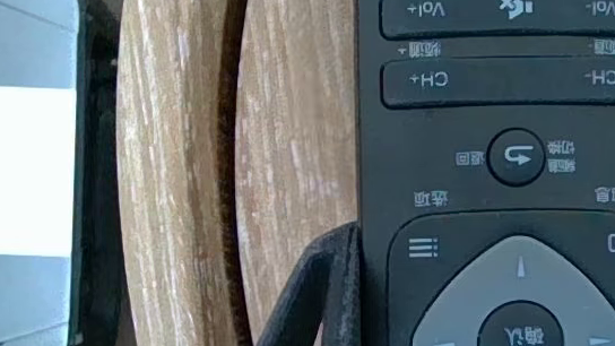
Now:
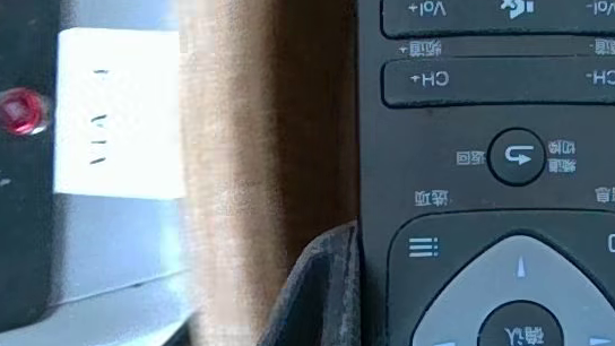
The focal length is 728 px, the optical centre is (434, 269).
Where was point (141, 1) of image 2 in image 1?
[5, 57]
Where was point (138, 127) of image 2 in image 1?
[0, 183]
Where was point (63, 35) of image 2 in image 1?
out of view
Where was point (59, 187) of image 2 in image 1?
out of view
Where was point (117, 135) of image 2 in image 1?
out of view
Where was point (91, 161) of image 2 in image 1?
out of view
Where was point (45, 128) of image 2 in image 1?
out of view
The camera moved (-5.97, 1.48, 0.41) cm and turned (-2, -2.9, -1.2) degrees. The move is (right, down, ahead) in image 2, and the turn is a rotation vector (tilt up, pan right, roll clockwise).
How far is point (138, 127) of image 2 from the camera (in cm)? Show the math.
In image 1: (0, 183)
Lens distortion: small
Corrected for the turn = (0, 183) rotated by (2, 2.9, 1.2) degrees = (49, 151)
Disparity in x = 49 - 138 = -89 px
Pixels from centre = 49 - 434 = -385 px
Depth = (focal length * move right - pixels from centre * move ahead) / disparity = (728 * (-5.97) - (-385) * 0.41) / (-89) = (-4346.16 - (-157.85)) / (-89) = -4188.31 / (-89) = 47.1 cm
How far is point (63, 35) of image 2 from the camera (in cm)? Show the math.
In image 1: out of view, so can't triangulate
Depth by eye ~ 45.5 cm
